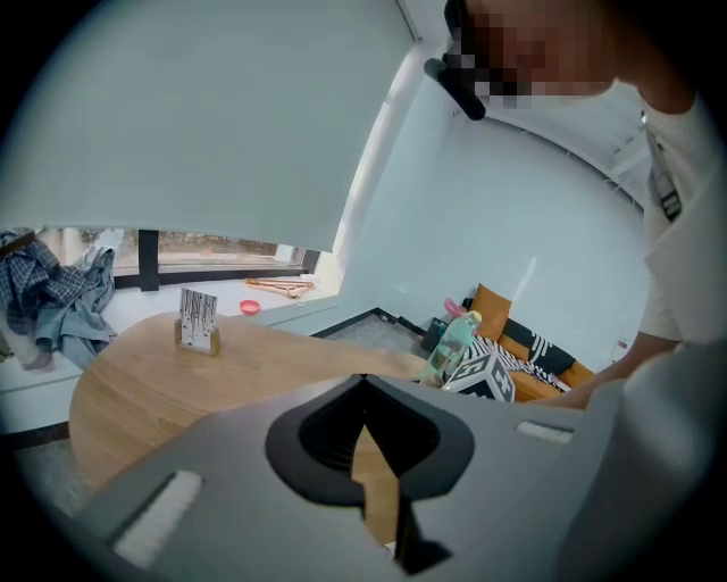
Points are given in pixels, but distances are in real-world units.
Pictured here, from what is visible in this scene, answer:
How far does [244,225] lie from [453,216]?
1.785 metres

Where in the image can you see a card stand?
(197, 321)

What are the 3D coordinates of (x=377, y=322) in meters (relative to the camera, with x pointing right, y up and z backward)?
(0.167, -0.355, -1.842)

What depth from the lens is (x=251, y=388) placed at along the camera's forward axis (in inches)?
11.00

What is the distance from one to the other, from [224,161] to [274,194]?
0.781ft

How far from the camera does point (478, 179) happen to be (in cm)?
138.5

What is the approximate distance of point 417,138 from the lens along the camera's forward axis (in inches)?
38.13

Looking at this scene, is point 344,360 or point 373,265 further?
point 373,265

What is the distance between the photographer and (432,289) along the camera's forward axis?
5.765 feet

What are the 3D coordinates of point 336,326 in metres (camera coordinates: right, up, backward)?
(-0.203, -0.294, -1.333)

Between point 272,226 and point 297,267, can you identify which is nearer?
point 272,226

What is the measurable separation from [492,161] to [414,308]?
183.0 centimetres

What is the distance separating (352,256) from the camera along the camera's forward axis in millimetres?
1041

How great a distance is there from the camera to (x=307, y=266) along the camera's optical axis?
1.172m

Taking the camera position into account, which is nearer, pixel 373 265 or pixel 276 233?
pixel 276 233

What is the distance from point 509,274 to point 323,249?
5.713 ft

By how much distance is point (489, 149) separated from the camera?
4.151 ft

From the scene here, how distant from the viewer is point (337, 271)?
1.080 meters
